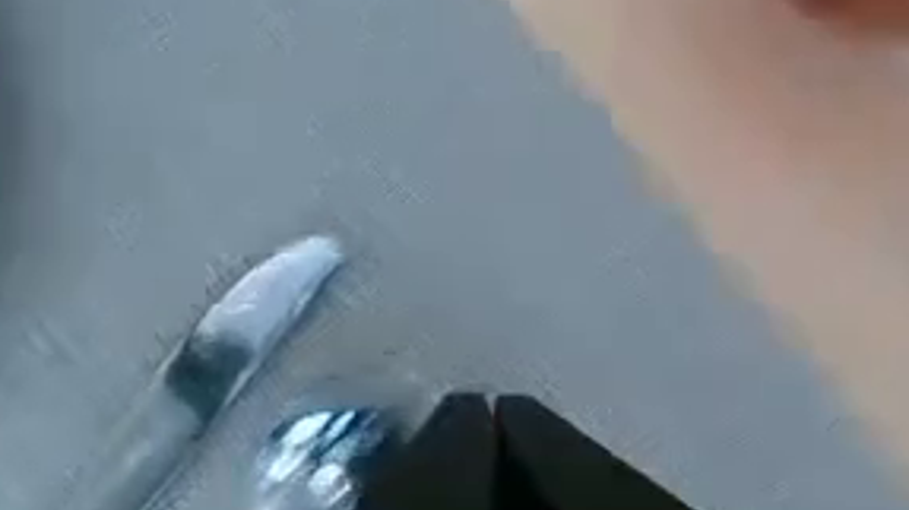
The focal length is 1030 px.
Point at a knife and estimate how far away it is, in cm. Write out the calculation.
Pixel: (251, 318)
Edge pixels: (122, 424), (186, 470)
Size in the image = sqrt((186 - 122)^2 + (470 - 424)^2) = 79 px
Actual size ≈ 1.9 cm
Distance = focal length * actual size / size in the image = 1030 * 1.9 / 79 = 24.8 cm
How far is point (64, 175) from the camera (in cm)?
25.0
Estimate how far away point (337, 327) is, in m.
0.238
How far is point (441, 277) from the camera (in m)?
0.235
